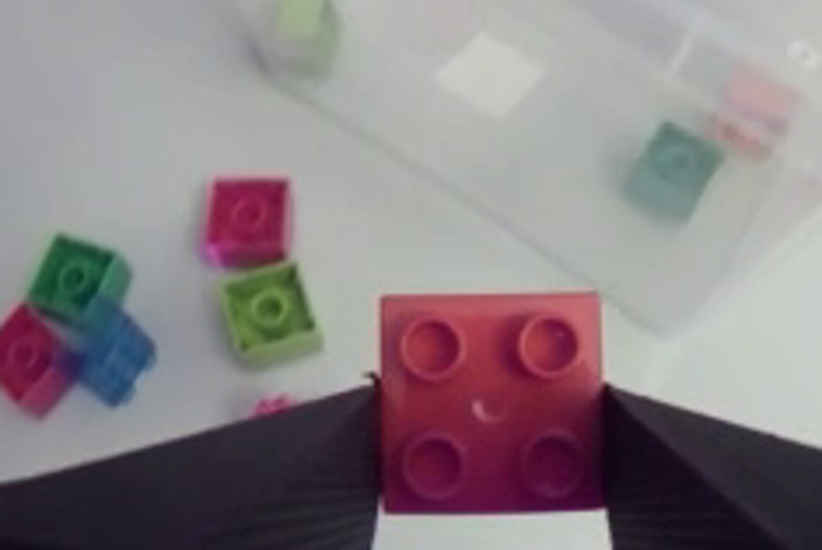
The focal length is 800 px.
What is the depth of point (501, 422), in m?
0.100
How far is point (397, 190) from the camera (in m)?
0.338
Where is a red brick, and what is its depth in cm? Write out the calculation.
Position in the image: (491, 397)
Endpoints: (491, 296), (491, 513)
Size in the image = 513 - 296 = 217 px
True size ~ 2.9 cm
Distance = focal length * true size / size in the image = 800 * 2.9 / 217 = 10.7 cm
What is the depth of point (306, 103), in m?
0.356
